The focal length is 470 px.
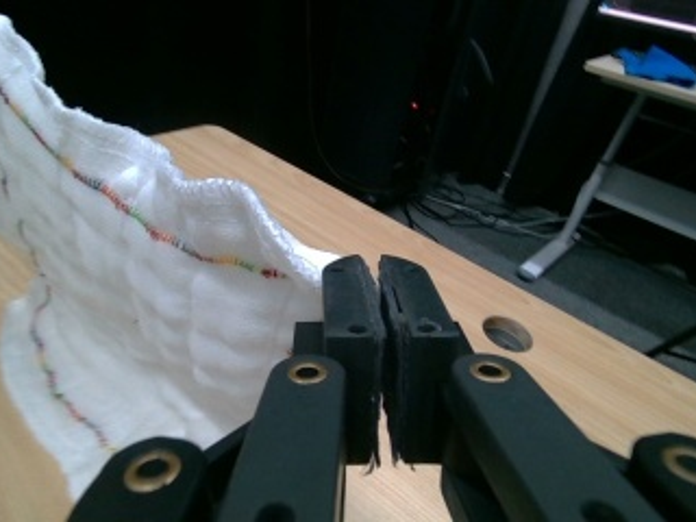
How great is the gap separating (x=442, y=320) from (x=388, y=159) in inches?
67.10

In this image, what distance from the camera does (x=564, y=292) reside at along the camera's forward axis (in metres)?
1.735

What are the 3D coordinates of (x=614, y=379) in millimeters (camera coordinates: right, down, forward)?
(245, 109, 441)

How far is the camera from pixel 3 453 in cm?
27.9

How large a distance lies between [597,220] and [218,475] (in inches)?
89.80

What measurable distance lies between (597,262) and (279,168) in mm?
1721

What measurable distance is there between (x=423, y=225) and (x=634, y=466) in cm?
191.5

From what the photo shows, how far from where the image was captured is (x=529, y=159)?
2.093 m

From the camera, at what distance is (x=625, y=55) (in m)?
1.561

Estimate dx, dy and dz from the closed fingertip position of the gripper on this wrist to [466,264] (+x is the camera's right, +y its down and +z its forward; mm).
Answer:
(132, -5, 439)

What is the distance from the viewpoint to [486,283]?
529 millimetres

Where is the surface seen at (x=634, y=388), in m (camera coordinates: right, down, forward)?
(0.261, 0.116, 0.438)

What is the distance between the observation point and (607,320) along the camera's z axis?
164.5cm

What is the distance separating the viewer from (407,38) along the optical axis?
1490 mm

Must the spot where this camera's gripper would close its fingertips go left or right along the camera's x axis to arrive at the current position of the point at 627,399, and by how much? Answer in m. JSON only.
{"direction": "right", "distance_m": 0.242}

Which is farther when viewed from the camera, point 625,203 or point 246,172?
point 625,203

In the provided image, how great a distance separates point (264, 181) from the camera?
621mm

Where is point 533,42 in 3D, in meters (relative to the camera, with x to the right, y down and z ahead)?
(0.730, -0.860, 1.875)

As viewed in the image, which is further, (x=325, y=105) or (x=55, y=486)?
(x=325, y=105)

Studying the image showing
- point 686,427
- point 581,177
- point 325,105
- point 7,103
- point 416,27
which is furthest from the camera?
point 581,177

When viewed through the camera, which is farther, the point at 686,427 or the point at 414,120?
the point at 414,120

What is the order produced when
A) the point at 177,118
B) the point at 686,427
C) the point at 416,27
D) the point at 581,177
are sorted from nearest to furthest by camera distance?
the point at 686,427 < the point at 177,118 < the point at 416,27 < the point at 581,177

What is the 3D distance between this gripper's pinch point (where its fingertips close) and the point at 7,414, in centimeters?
31.0

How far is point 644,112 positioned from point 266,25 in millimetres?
1396

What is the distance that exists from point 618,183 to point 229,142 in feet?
5.420

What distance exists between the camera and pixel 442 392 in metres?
0.076

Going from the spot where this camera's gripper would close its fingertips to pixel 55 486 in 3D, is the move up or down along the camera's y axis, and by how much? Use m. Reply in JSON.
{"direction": "down", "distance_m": 0.125}
